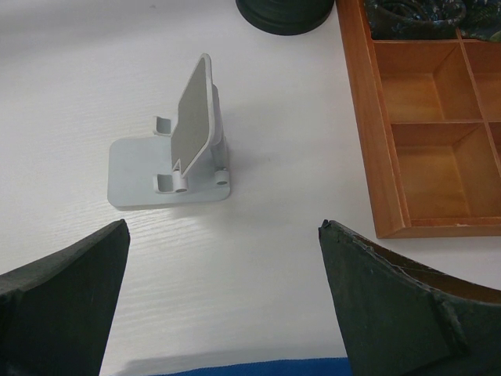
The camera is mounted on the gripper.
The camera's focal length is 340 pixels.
Prompt: Left or right of the gripper: the grey folding stand at 186,146? Format: JSON
Response: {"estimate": "left"}

Prompt: what's the forward distance to the grey folding stand at 186,146 from the fingertips along the gripper's axis
(in millimetres) Roughly is fine. Format: JSON
Response: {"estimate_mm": 92}

